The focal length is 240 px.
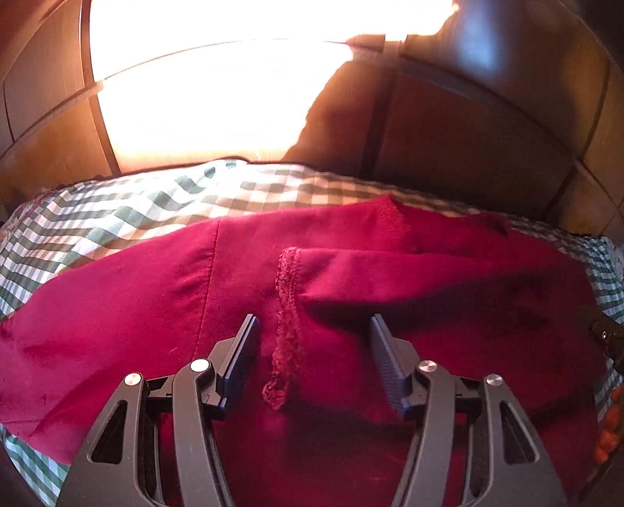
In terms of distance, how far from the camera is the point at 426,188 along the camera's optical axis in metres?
0.286

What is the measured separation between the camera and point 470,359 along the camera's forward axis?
0.337 ft

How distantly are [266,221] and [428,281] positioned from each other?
104 millimetres

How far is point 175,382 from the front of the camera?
6.3 cm

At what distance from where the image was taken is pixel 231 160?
10.77 inches

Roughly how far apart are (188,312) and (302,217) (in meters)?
0.092

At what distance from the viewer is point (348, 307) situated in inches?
4.42

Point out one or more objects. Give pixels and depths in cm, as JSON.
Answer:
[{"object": "small red garment", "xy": [390, 281], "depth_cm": 12.0}]

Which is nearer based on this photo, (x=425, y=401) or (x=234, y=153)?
(x=425, y=401)

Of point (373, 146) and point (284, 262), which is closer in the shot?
point (284, 262)

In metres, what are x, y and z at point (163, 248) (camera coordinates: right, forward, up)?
(-0.096, 0.135, 0.008)

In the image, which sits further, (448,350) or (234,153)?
(234,153)

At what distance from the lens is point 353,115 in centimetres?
22.5

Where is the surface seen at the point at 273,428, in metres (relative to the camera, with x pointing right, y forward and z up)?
(-0.016, 0.082, -0.071)

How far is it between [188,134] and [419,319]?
0.314 m

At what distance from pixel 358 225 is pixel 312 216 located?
0.032 metres

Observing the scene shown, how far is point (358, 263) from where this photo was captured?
0.126 metres

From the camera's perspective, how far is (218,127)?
24.0 cm
